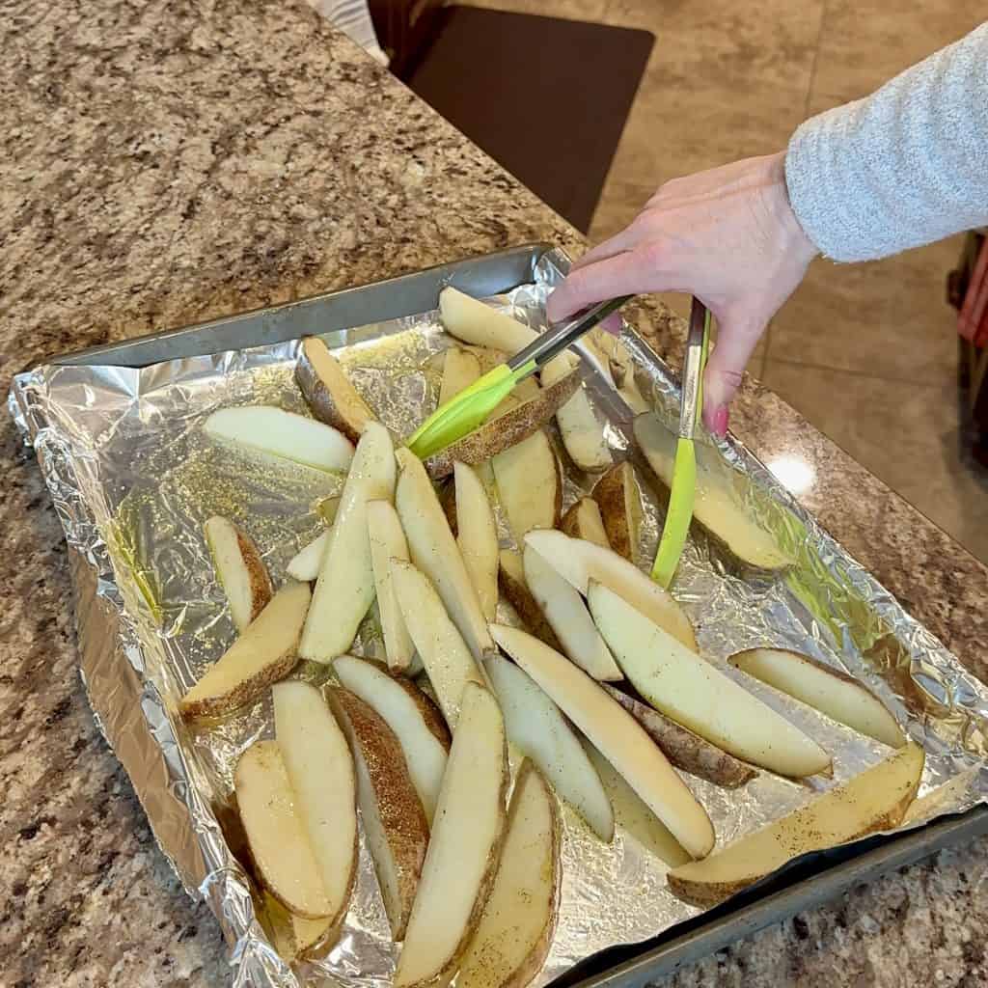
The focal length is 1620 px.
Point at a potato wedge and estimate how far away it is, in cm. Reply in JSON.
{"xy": [808, 829], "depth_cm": 59.2}
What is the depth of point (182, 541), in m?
0.681
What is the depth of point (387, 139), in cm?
85.5
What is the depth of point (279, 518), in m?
0.697
